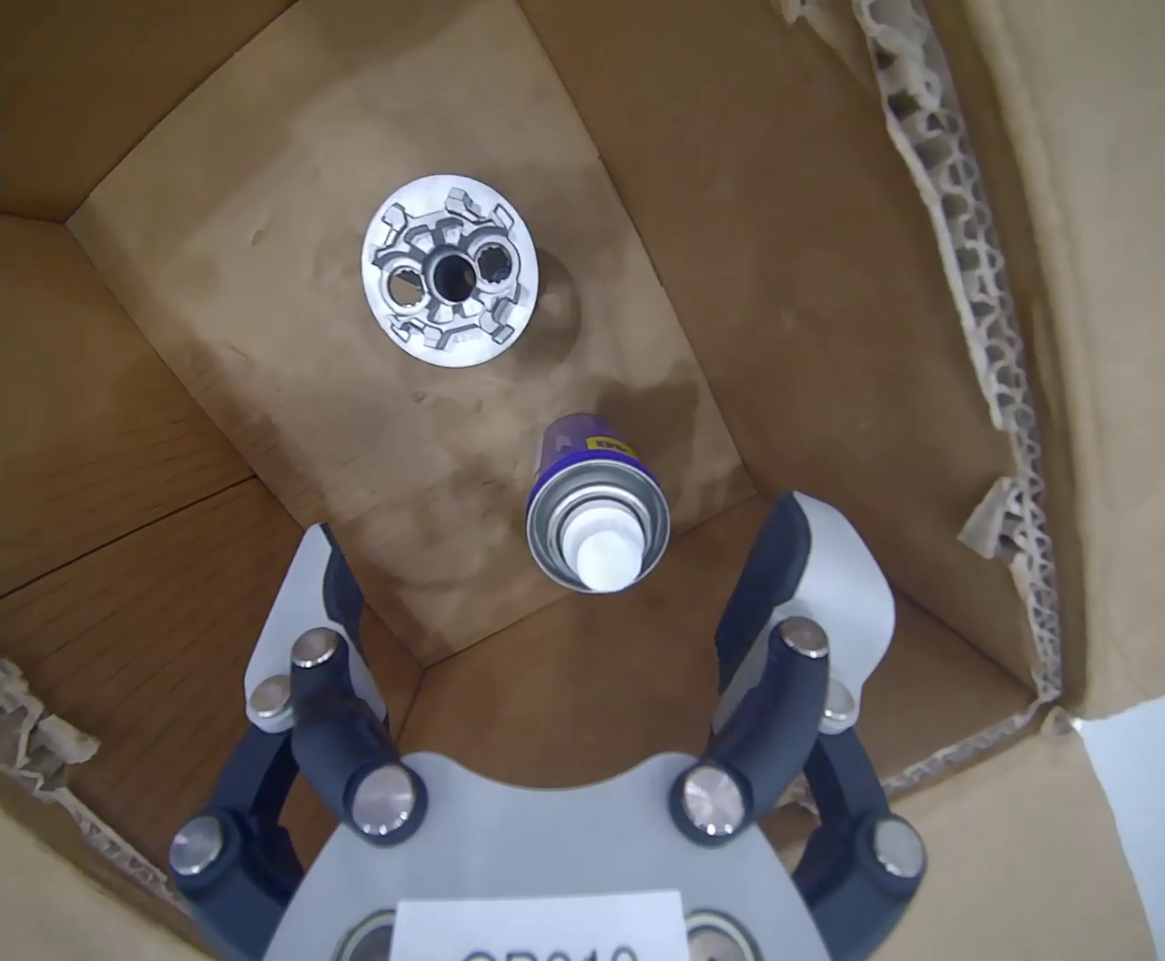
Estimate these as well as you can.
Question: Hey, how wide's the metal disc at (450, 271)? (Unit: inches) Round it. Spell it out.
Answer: two inches

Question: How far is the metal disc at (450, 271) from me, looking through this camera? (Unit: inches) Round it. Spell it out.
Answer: six inches

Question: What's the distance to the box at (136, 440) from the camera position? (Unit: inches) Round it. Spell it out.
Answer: seven inches

